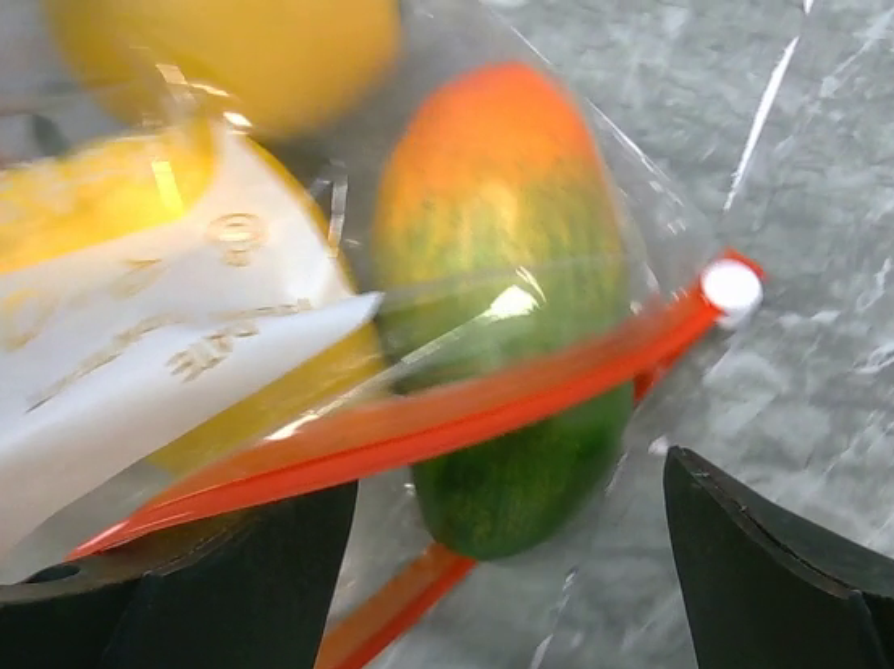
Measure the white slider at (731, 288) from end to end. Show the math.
Physical size ≈ 2.0 cm
Edge pixels: (716, 261), (748, 317)
Size in the image = √((748 − 716)² + (317 − 261)²) = 64 px
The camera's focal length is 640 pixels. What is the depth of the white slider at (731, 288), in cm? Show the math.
Distance from the camera = focal length × physical size / size in the image = 640 × 2.0 / 64 = 20.0 cm
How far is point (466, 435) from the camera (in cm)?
11.3
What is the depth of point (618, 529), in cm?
18.7
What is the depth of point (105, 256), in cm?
10.9
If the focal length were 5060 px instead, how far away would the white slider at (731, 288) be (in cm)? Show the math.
Distance from the camera = focal length × physical size / size in the image = 5060 × 2.0 / 64 = 158.1 cm
